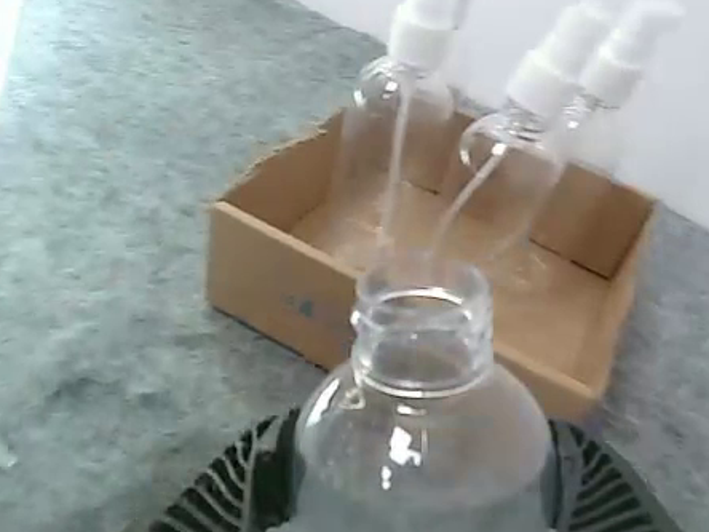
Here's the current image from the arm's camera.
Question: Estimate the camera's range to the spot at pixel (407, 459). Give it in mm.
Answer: 103

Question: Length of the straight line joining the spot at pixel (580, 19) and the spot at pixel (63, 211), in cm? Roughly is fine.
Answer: 23

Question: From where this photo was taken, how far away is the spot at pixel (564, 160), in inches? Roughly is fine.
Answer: 13

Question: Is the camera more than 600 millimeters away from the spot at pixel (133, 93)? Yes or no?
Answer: No

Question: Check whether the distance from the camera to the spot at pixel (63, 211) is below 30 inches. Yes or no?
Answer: Yes

